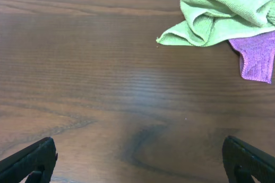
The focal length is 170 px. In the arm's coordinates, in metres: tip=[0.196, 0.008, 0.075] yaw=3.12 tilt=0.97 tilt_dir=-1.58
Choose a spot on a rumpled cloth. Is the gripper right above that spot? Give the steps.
Rumpled cloth: pixel (231, 14)
Where the gripper would land: (138, 167)
Error right in the image ~ 0.126 m
Error up in the image ~ 0.187 m
Image right, in the arm's axes = (cos(yaw), sin(yaw)) = (cos(3.12), sin(3.12)) = (-1.000, 0.022)
Image up, in the arm's axes = (-sin(yaw), cos(yaw)) = (-0.022, -1.000)
Move = error right * image right + error up * image up = 0.126 * (-1.000, 0.022) + 0.187 * (-0.022, -1.000) = (-0.130, -0.184) m
Target = tip + move = (0.196, 0.008) + (-0.130, -0.184) = (0.066, -0.176) m
Distance to move = sqrt((-0.130)**2 + (-0.184)**2) = 0.225 m
Lined up (within 0.02 m)? 0.225 >= 0.02, so no
